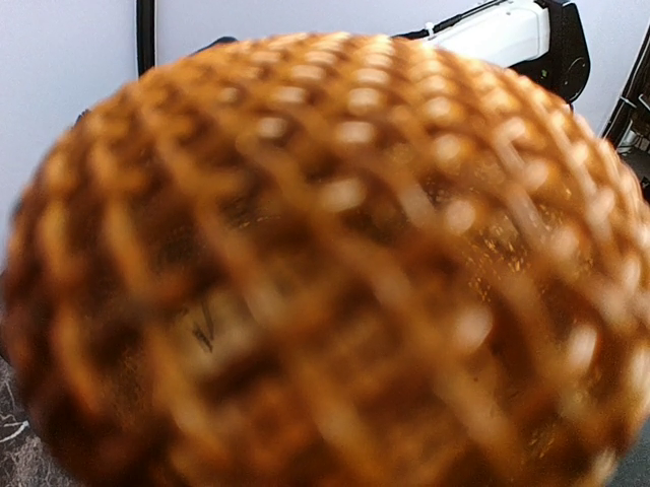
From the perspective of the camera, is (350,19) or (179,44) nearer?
(350,19)

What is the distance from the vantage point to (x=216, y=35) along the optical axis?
604 mm

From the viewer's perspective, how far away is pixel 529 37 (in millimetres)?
224

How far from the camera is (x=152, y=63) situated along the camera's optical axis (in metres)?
0.656

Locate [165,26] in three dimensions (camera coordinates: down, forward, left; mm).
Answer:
(-472, 602, 326)

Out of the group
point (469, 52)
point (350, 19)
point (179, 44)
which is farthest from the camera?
point (179, 44)

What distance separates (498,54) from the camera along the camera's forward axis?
0.765 feet

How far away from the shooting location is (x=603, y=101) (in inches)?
20.91

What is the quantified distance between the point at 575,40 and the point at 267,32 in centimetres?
54.7

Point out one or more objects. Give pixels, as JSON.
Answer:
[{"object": "blurred orange mesh", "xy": [325, 264]}]

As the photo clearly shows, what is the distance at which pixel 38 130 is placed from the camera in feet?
1.402

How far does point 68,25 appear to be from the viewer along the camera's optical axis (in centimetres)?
40.3

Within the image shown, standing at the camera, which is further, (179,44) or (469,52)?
(179,44)

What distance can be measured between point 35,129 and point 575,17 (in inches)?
28.58

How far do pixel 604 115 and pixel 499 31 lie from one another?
23.42 inches

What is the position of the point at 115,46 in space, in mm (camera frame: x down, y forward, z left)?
(-403, 544, 406)

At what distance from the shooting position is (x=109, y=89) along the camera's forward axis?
578 mm

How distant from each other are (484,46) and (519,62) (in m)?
0.049
